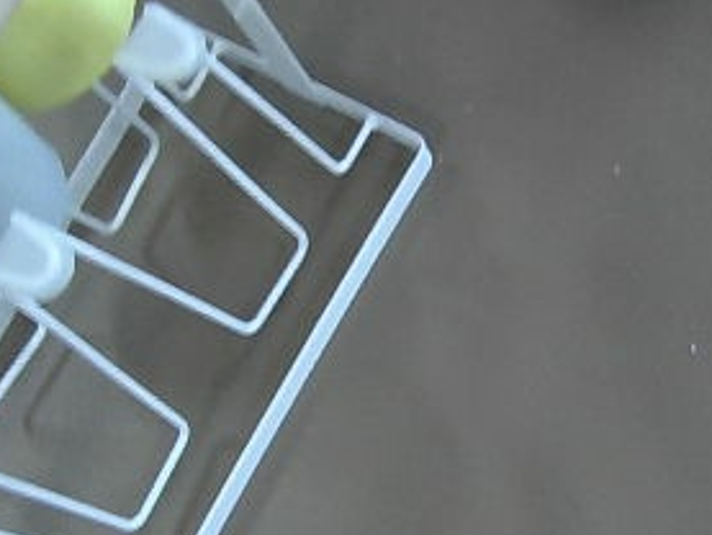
depth of the surface at [116, 505]
No need to be exact. Say it as you would aloud.
Forty-eight centimetres
What depth does the camera see the surface at [322, 528] at? No need to be exact. Say it as you would aloud.
Forty-six centimetres
If you measured straight from the surface at [381, 160] to the surface at [116, 505] with a ruler, what would you get? No need to be exact. Say it as you would aloud.
Seventeen centimetres
the depth at the surface at [366, 520]? No need to be exact. Say it as you would aloud.
Forty-five centimetres
Camera distance of the surface at [502, 392]? No need to be exact. Say it as you would aloud.
Forty-five centimetres
Give the depth of the surface at [381, 160] relative to the camera. No need to be exact. Say it as you would aloud.
Fifty centimetres
What is the Euclidean distance between the surface at [502, 392] and the surface at [322, 528]? No need to be exact. Say it as you would aloud.
Nine centimetres
Can you tell how far the surface at [448, 225] is from the camera? No need to be exact. Say it as you would aloud.
Forty-eight centimetres
